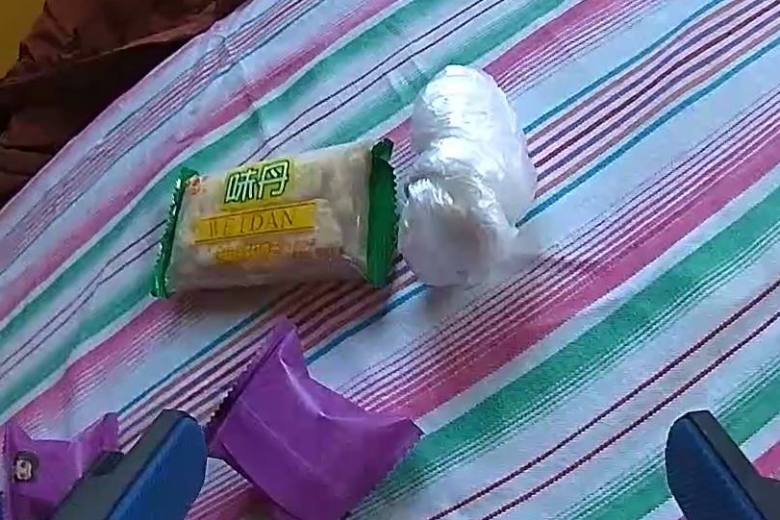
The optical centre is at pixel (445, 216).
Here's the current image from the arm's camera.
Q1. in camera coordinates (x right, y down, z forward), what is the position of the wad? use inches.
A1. [0.4, -0.8, 6.9]

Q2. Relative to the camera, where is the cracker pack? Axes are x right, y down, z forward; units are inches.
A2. [-2.3, -0.3, 8.6]

